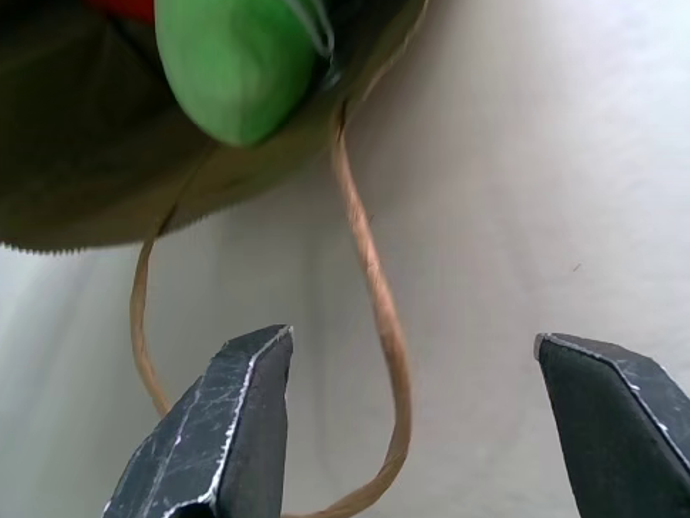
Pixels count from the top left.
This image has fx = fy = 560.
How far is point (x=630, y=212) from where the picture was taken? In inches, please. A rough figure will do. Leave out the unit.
6
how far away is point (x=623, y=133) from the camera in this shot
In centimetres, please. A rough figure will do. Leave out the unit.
15
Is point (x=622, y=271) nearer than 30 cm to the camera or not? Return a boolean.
true
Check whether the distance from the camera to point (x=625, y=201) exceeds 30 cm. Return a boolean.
false
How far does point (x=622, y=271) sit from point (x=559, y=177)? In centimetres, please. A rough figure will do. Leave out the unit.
3
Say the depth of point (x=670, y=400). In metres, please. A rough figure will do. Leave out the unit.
0.07
